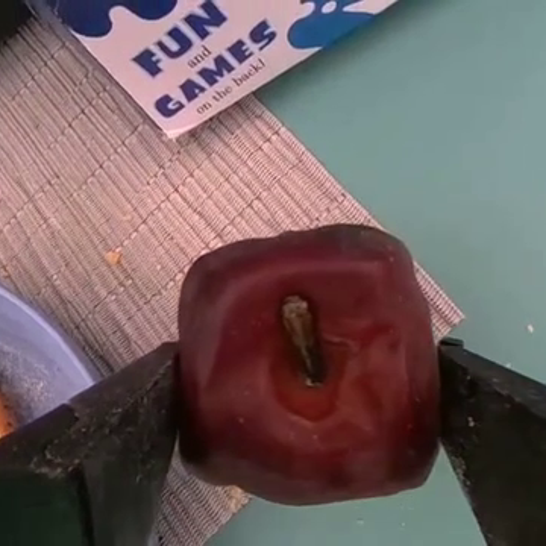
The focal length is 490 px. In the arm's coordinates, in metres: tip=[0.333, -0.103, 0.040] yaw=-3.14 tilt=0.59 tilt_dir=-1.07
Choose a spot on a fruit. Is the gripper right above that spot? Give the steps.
Fruit: pixel (308, 366)
Going straight down, the gripper lands at: (301, 358)
Gap right in the image: about 0.006 m
Gap up in the image: about -0.001 m
Image right, in the arm's axes = (cos(yaw), sin(yaw)) = (cos(-3.14), sin(-3.14)) = (-1.000, -0.002)
Image up, in the arm's axes = (-sin(yaw), cos(yaw)) = (0.002, -1.000)
Move = gap right * image right + gap up * image up = 0.006 * (-1.000, -0.002) + (-0.001) * (0.002, -1.000) = (-0.006, 0.001) m
Target = tip + move = (0.333, -0.103) + (-0.006, 0.001) = (0.327, -0.102) m
Length of the move = sqrt((-0.006)^2 + 0.001^2) = 0.006 m
Lined up (within 0.02 m)? 0.006 < 0.02, so yes
